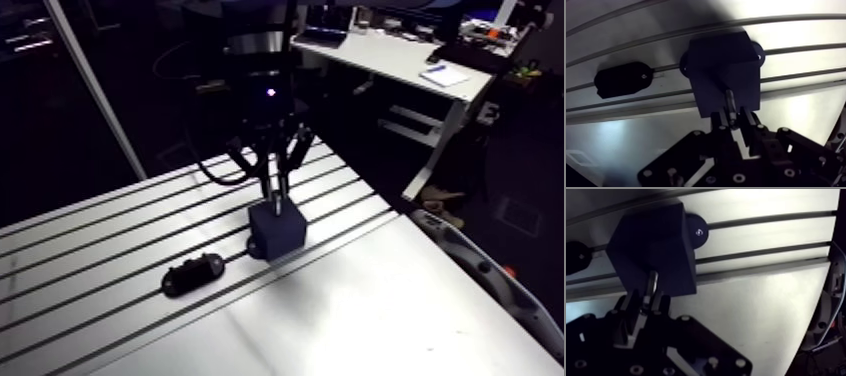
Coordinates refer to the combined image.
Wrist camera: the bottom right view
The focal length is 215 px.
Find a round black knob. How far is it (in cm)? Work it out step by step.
Position in the image: (695, 232)
Endpoints: (695, 213), (701, 245)
Size in pixels = √((701 − 695)² + (245 − 213)²) = 33 px
Real size ≈ 3.8 cm
Depth = focal length × real size ÷ size in pixels = 215 × 3.8 ÷ 33 = 24.8 cm
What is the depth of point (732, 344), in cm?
41.6
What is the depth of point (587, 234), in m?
0.258
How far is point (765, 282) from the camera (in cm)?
29.9
